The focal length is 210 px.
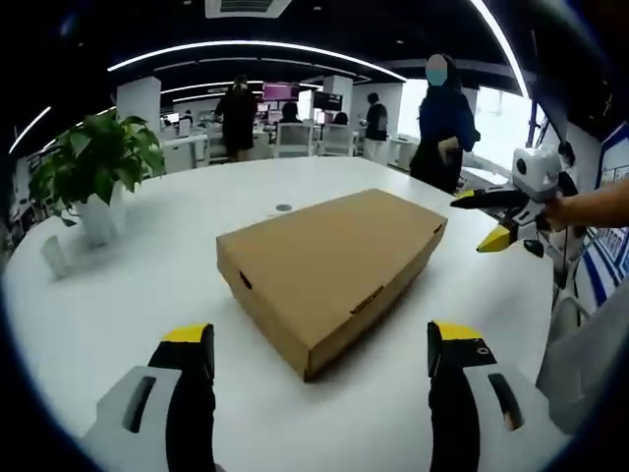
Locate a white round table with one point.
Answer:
(147, 305)

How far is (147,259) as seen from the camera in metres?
0.278

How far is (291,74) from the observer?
16.617 feet

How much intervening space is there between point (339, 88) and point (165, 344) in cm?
704.0

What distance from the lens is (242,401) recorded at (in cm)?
13.5

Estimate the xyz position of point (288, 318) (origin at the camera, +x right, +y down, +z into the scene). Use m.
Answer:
(-0.022, 0.056, 0.130)

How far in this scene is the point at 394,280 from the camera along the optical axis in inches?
6.98

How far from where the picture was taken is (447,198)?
69.3 centimetres

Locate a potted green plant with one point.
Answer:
[98,162]

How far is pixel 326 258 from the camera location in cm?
18.8

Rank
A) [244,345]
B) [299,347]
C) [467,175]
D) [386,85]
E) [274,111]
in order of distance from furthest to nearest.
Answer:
1. [386,85]
2. [274,111]
3. [467,175]
4. [244,345]
5. [299,347]

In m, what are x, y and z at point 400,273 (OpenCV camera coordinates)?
(0.073, 0.037, 0.182)

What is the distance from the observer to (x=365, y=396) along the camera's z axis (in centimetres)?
15.1

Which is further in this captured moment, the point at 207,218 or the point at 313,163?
the point at 313,163

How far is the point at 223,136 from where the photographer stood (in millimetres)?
2311

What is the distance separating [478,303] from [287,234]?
311 millimetres

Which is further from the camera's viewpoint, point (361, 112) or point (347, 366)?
point (361, 112)

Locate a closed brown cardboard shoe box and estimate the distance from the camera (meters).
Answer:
(334,270), 0.175 meters

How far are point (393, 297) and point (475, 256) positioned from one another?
300 mm

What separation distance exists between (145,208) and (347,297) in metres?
0.624

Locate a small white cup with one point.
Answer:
(54, 258)
